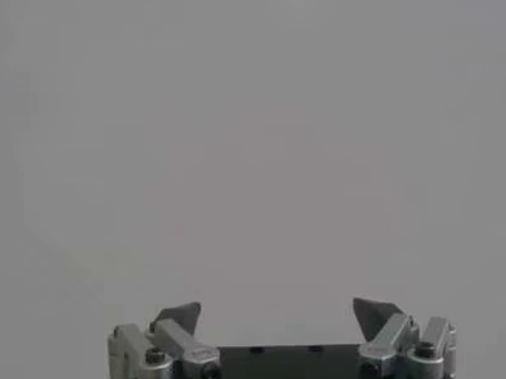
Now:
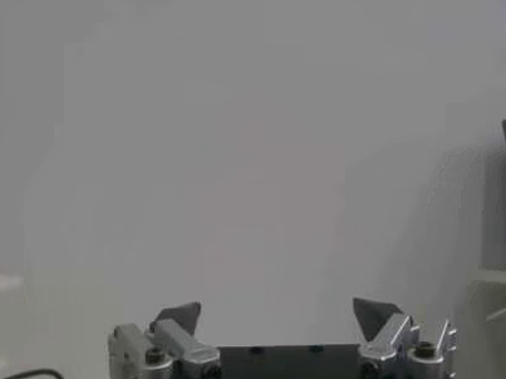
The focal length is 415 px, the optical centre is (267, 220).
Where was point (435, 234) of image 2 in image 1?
out of view
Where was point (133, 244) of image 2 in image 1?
out of view
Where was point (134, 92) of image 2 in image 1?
[276, 292]
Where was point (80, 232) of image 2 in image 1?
out of view
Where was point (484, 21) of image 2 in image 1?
out of view
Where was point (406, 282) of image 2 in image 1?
out of view
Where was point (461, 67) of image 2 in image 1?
out of view
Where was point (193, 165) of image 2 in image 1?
out of view
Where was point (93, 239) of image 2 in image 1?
out of view
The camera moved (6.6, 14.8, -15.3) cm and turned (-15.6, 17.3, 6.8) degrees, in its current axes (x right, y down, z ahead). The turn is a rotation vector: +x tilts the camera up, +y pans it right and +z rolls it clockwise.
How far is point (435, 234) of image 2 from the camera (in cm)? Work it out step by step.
Same point in image 1: out of view, so can't triangulate
Depth by eye ≈ 70.4 cm
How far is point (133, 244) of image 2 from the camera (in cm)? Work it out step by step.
Same point in image 1: out of view, so can't triangulate
Depth by eye ≈ 59.2 cm
